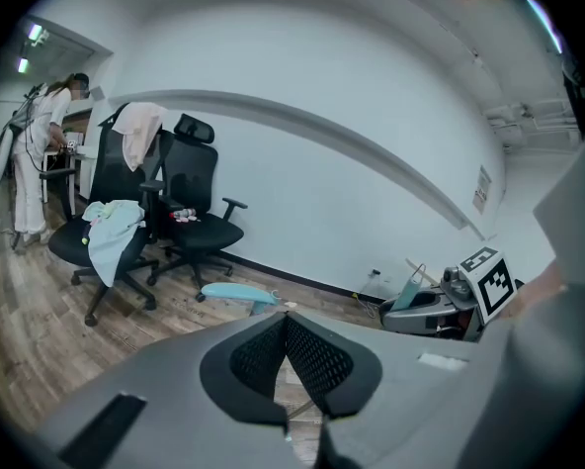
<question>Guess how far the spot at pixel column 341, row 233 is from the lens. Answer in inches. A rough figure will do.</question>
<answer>55 in.</answer>
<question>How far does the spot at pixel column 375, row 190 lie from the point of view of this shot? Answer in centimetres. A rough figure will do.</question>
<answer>129 cm.</answer>
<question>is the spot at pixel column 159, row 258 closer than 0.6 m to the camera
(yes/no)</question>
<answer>No.</answer>
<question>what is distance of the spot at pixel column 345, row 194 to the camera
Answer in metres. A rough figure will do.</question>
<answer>1.30 m.</answer>
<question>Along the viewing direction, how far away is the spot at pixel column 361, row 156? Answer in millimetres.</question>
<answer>1199 mm.</answer>
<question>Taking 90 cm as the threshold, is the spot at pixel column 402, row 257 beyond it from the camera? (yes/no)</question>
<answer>Yes.</answer>
